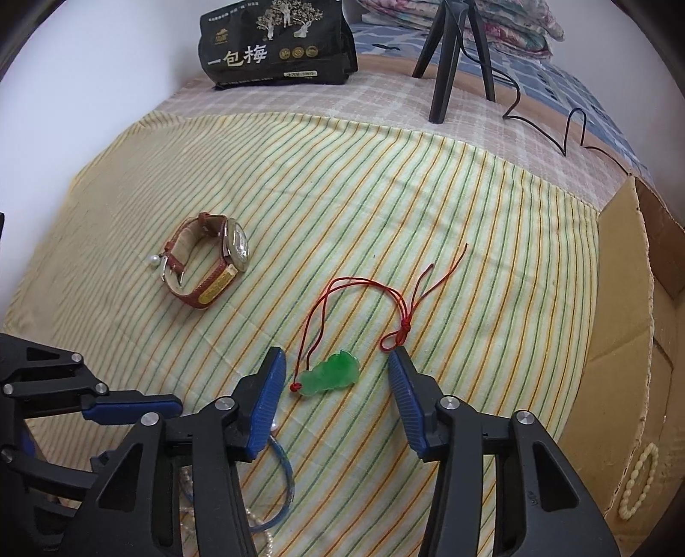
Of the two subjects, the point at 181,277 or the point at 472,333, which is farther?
the point at 181,277

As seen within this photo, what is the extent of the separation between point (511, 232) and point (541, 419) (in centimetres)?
11.8

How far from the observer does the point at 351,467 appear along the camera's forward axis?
0.099m

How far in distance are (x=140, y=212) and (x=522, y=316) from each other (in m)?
0.302

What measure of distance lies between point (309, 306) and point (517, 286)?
4.71 inches

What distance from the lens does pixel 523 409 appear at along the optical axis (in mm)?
99

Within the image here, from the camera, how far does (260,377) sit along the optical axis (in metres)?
0.091

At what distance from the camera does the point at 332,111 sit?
0.221 m

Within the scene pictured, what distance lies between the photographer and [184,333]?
0.441 ft

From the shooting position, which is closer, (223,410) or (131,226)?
(223,410)

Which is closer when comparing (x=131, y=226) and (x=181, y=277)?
(x=181, y=277)

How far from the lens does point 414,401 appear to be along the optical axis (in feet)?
0.256

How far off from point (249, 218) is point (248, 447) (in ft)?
0.469

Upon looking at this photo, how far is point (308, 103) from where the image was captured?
236 mm

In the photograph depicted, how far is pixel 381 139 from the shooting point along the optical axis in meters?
0.193

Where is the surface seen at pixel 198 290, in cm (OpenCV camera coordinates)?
(-7.4, 0.3, 12.7)

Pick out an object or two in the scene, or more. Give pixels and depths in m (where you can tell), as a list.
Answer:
- green jade pendant (330, 373): 0.117 m
- open cardboard box (629, 343)
- black snack bag (278, 43)
- bead bracelet (640, 480)
- red cord (405, 325)
- tripod (454, 52)

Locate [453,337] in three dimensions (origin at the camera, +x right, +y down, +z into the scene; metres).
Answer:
(0.058, 0.026, 0.121)
